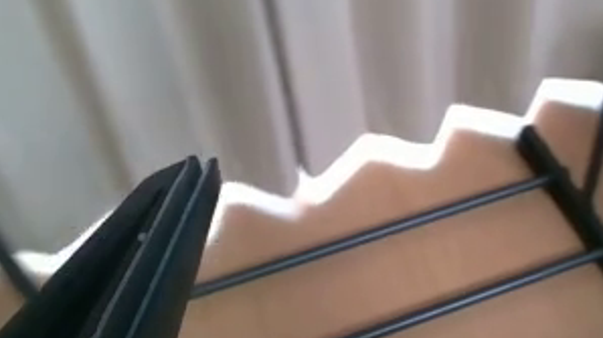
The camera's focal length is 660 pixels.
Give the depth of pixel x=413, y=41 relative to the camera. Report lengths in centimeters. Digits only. 98.6
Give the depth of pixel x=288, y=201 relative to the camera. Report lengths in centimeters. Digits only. 112.1
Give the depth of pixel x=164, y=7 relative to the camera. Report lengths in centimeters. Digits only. 89.3
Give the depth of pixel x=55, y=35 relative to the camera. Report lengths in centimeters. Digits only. 85.0
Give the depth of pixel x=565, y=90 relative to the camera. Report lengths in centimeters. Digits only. 120.8
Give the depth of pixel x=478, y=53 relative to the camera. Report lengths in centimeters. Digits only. 109.4
